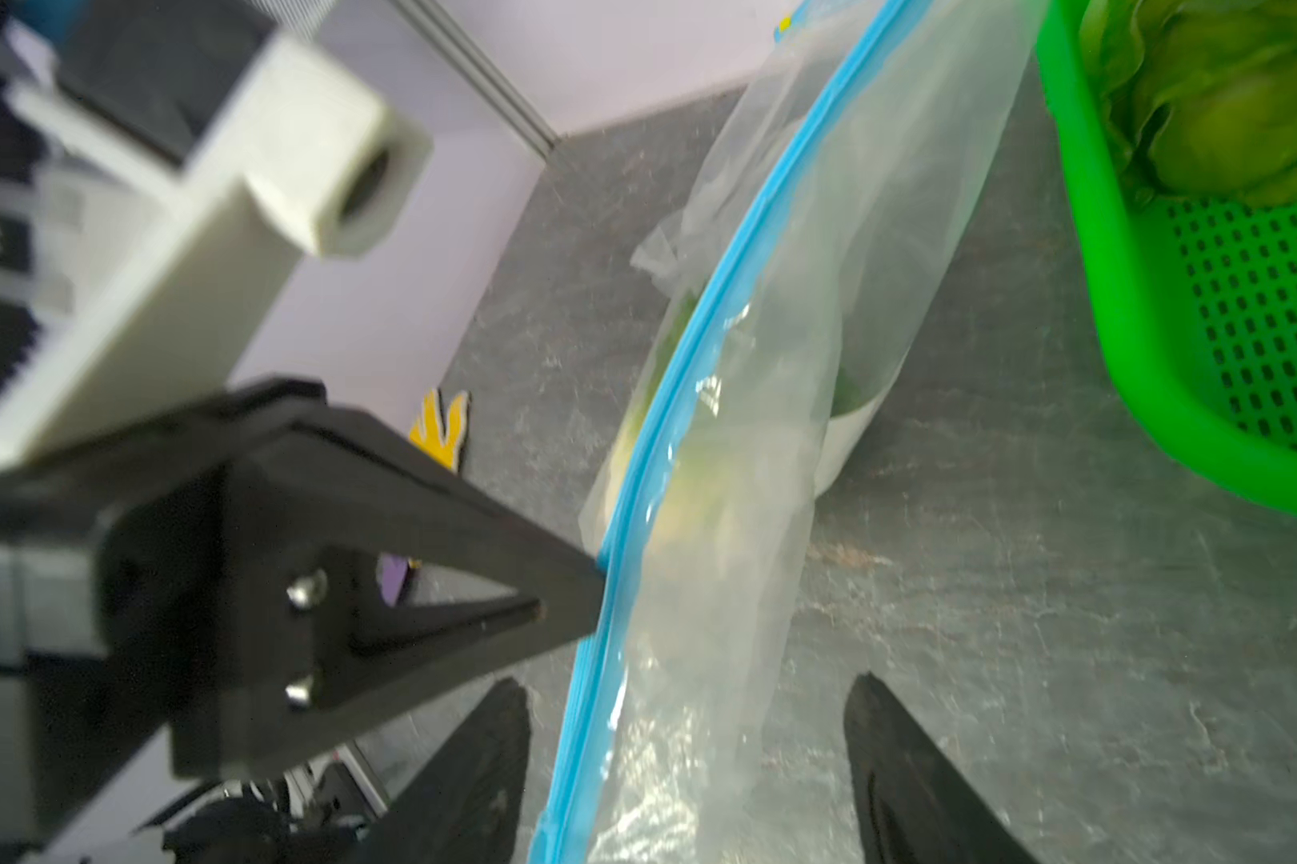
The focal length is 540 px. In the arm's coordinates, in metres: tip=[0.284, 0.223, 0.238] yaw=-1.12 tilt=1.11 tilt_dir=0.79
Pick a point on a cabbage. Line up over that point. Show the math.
Cabbage: pixel (1262, 52)
Going straight down, the gripper lands at: (951, 742)
Gap right in the picture ~ 0.184 m
Gap up in the picture ~ 0.217 m
Picture right, in the arm's axes = (cos(yaw), sin(yaw)) = (cos(-1.12), sin(-1.12)) = (0.436, -0.900)
Picture up, in the arm's axes = (-sin(yaw), cos(yaw)) = (0.900, 0.436)
Move = gap right * picture right + gap up * picture up = 0.184 * (0.436, -0.900) + 0.217 * (0.900, 0.436) = (0.276, -0.071) m
Goal = tip + move = (0.284, 0.223) + (0.276, -0.071) = (0.560, 0.152) m
Distance to move = sqrt(0.276**2 + (-0.071)**2) = 0.285 m
Already lined up (within 0.02 m)? 0.285 >= 0.02, so no
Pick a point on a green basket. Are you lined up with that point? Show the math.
Green basket: pixel (1267, 318)
Going straight down, the gripper lands at: (951, 742)
Gap right in the picture ~ 0.173 m
Gap up in the picture ~ 0.156 m
Picture right, in the arm's axes = (cos(yaw), sin(yaw)) = (cos(-1.12), sin(-1.12)) = (0.436, -0.900)
Picture up, in the arm's axes = (-sin(yaw), cos(yaw)) = (0.900, 0.436)
Move = gap right * picture right + gap up * picture up = 0.173 * (0.436, -0.900) + 0.156 * (0.900, 0.436) = (0.216, -0.088) m
Goal = tip + move = (0.284, 0.223) + (0.216, -0.088) = (0.500, 0.135) m
Distance to move = sqrt(0.216**2 + (-0.088)**2) = 0.233 m
Lined up (within 0.02 m)? 0.233 >= 0.02, so no
